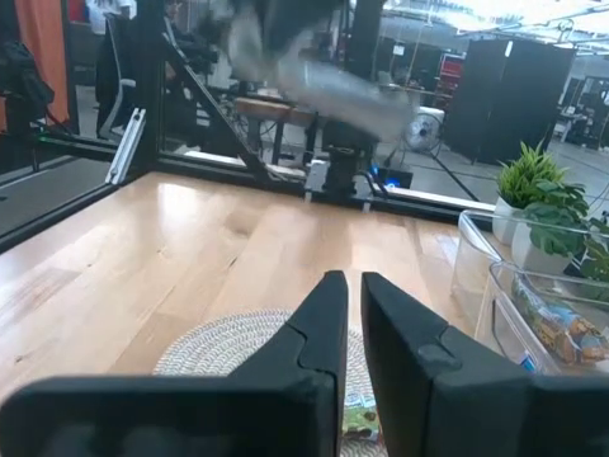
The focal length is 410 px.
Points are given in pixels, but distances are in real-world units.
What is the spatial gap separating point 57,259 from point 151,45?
42.6 cm

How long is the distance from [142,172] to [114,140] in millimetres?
88

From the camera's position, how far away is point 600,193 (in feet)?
10.508

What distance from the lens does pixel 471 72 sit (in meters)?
3.895

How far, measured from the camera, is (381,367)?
0.292 feet

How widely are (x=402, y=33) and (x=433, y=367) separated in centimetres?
441.5

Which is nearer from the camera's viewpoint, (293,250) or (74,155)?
(293,250)

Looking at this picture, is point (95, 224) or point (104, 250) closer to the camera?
point (104, 250)

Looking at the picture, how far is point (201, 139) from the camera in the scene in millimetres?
772

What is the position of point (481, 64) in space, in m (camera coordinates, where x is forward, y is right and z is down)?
(3.861, 1.690, -1.567)

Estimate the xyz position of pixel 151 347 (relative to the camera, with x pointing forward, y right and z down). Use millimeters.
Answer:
(343, -127, 98)

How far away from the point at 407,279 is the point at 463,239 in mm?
106

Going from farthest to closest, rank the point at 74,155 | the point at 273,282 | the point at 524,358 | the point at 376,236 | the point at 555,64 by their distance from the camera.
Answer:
the point at 555,64
the point at 74,155
the point at 376,236
the point at 273,282
the point at 524,358

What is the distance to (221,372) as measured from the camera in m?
0.324

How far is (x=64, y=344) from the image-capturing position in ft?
1.085

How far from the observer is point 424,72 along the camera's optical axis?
397.9 centimetres

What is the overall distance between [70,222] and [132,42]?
1.155 ft

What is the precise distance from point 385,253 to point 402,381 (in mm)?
526

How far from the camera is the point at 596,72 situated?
385.6cm

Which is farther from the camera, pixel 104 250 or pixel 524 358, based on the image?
pixel 104 250

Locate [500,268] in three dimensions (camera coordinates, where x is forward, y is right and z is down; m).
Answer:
(0.340, 0.165, 0.034)

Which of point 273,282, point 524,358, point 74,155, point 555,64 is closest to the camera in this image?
point 524,358

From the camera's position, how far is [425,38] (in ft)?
12.845
